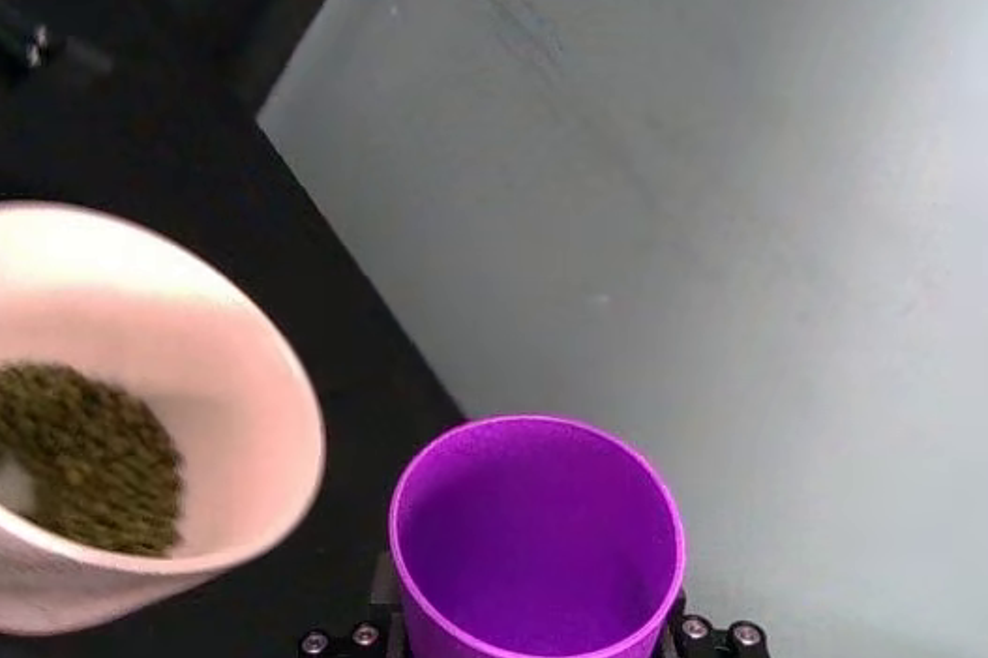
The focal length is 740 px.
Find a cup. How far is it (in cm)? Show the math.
Pixel: (15, 282)
Edge pixels: (98, 214), (98, 623)
Span in pixels = 623 - 214 = 409 px
True span: about 13.1 cm
Depth = focal length * true span / span in pixels = 740 * 13.1 / 409 = 23.7 cm
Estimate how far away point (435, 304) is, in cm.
85.3
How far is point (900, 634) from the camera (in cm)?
65.7
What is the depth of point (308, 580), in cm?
32.1
